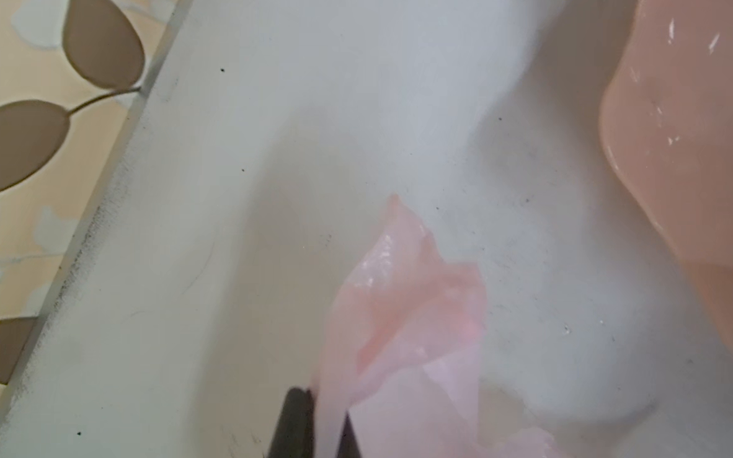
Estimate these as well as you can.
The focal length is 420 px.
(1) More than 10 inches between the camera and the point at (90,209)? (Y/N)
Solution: Y
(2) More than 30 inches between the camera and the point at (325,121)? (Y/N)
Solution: N
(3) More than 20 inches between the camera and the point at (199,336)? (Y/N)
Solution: N
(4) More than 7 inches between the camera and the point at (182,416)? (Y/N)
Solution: Y
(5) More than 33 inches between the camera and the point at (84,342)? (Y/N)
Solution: N
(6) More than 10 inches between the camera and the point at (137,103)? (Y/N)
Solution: Y
